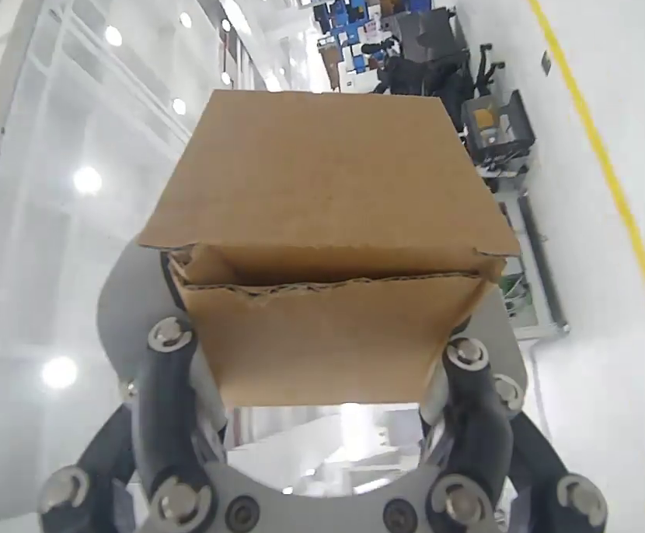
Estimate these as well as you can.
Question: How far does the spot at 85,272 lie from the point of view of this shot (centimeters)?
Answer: Maybe 653 centimeters.

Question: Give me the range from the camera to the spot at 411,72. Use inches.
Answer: The spot at 411,72 sits about 149 inches away.

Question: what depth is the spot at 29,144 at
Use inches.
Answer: Looks like 234 inches.

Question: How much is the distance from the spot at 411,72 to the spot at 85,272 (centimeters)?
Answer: Approximately 623 centimeters.

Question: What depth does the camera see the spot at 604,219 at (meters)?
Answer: Roughly 1.93 meters from the viewpoint.

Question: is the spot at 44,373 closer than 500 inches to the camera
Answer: yes

